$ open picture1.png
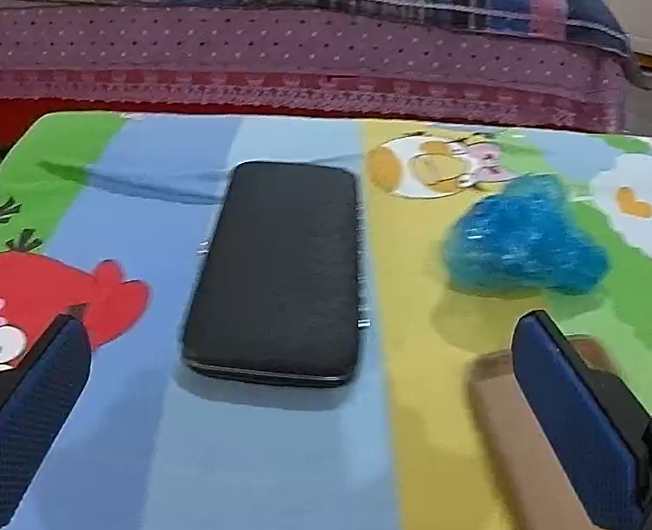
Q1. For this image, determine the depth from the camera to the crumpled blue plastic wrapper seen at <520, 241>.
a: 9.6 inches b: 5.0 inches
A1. a

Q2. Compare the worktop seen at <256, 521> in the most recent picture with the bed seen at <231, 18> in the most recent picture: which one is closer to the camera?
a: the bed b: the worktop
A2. b

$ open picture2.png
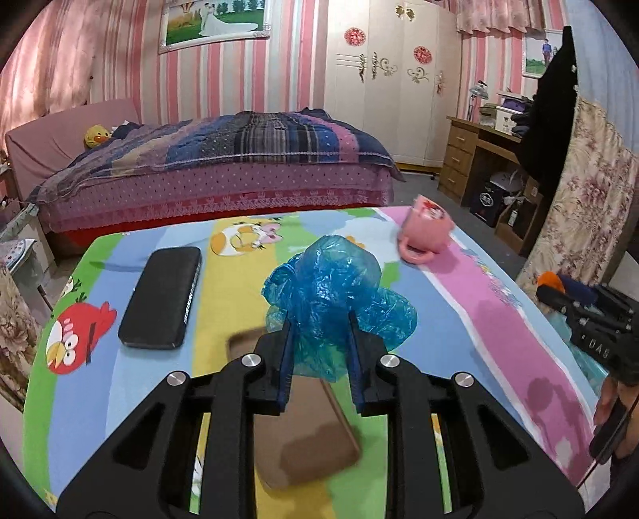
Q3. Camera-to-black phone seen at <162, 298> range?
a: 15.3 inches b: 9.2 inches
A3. b

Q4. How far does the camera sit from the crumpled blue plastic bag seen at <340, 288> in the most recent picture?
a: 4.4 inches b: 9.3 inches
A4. a

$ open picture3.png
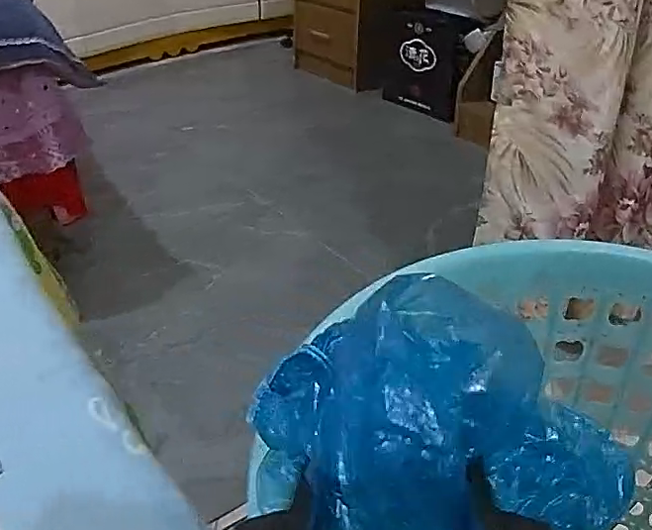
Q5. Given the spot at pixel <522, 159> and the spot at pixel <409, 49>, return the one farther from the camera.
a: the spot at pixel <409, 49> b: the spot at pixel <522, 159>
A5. a

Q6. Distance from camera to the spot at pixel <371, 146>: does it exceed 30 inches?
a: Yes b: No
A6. a

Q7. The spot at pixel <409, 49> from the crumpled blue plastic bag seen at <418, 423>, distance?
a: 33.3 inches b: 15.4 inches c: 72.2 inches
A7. c

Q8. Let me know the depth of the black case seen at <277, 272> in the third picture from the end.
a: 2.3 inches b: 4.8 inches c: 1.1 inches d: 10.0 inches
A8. d

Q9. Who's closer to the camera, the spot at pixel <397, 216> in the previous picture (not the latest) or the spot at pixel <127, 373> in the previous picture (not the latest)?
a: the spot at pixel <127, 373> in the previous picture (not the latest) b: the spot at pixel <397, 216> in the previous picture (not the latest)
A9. a

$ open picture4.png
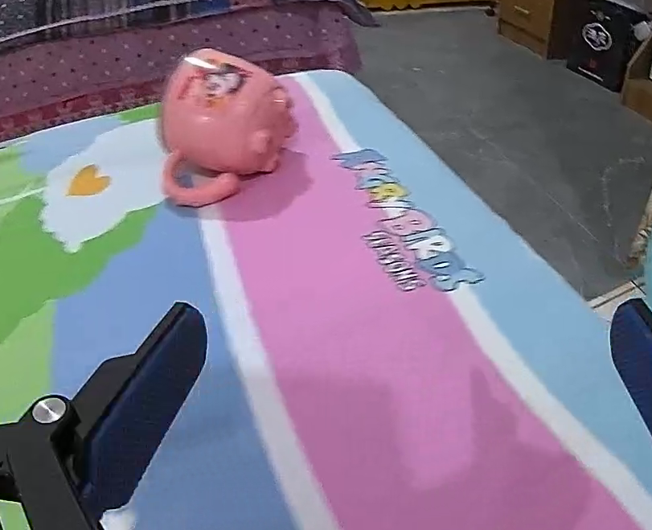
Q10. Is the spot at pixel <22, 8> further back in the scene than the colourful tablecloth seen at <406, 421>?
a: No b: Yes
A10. b

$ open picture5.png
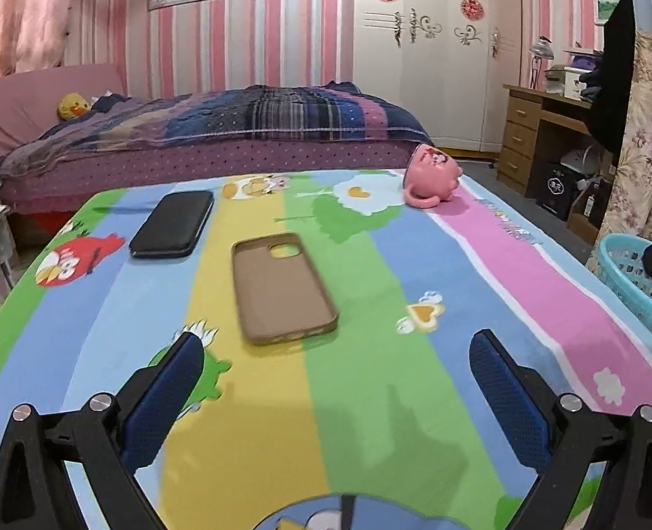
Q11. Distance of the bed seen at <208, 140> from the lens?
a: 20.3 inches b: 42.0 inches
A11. b

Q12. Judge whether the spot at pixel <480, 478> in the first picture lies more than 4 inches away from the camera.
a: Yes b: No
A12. a

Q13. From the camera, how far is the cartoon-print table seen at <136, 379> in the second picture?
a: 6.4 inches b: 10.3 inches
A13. a

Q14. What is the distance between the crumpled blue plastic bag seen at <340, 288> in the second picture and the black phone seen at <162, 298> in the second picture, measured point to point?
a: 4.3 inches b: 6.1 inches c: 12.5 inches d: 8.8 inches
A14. d

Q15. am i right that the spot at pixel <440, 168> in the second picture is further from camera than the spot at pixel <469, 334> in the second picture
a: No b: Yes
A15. b

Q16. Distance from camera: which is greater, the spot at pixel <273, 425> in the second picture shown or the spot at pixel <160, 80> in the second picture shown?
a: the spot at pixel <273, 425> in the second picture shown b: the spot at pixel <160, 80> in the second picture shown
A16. b

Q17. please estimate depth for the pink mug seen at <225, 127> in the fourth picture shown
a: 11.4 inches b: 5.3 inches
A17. a

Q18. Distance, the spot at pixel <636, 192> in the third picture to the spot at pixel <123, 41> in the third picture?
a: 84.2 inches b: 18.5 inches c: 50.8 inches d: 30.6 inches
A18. a

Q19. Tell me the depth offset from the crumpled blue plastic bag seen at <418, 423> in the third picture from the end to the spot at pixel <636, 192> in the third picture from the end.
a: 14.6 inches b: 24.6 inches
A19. b

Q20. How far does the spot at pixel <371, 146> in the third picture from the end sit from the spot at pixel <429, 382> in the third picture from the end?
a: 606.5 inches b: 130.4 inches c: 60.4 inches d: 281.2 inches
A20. c

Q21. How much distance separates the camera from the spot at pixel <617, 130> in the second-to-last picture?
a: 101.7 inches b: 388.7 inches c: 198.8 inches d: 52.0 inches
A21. d

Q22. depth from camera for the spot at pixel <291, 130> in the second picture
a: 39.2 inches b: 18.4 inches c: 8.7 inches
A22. a

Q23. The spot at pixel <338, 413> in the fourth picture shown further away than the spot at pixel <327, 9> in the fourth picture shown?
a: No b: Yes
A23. a

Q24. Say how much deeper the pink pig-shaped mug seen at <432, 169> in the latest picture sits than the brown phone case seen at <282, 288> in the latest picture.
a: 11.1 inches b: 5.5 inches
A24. b

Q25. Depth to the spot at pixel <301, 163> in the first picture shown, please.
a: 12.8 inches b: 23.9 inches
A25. a

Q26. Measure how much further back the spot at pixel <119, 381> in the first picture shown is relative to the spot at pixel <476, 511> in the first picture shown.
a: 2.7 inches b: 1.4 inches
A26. b

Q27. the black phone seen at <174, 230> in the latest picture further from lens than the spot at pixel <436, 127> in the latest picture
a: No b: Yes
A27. a

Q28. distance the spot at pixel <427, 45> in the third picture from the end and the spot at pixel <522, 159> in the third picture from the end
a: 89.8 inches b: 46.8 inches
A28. b

